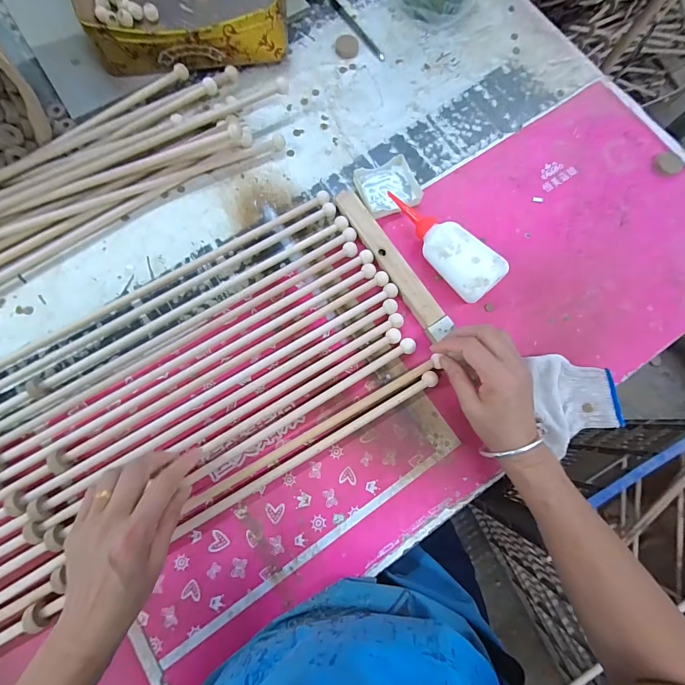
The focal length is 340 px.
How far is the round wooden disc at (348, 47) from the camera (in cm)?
52.8
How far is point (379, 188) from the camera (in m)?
0.460
